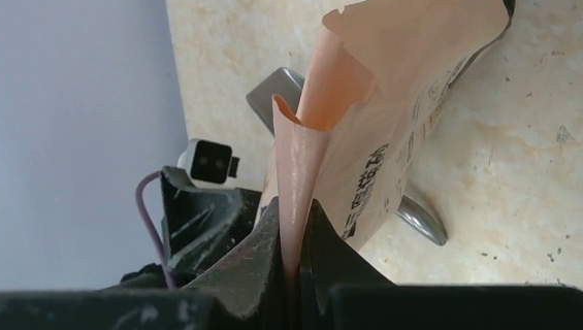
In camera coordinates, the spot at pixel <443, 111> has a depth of 14.0 inches.
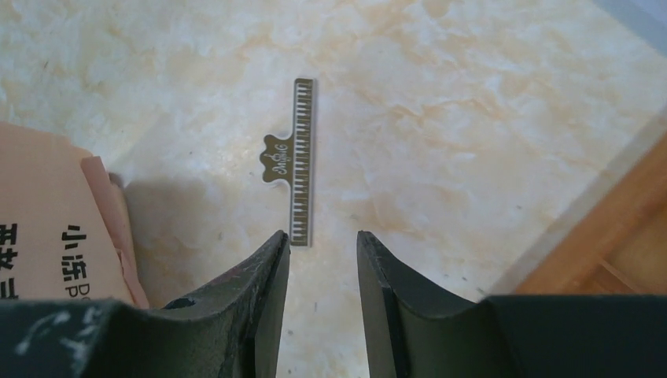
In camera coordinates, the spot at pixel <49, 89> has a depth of 13.7 inches.
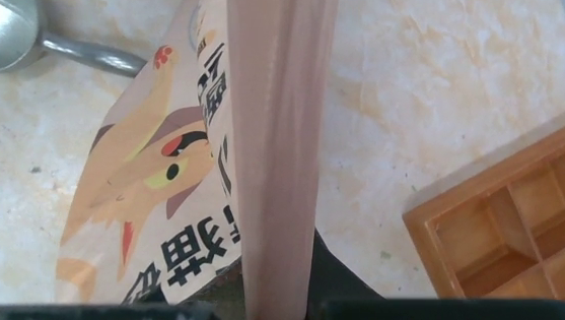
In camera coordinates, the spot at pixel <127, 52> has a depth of 15.0 inches.
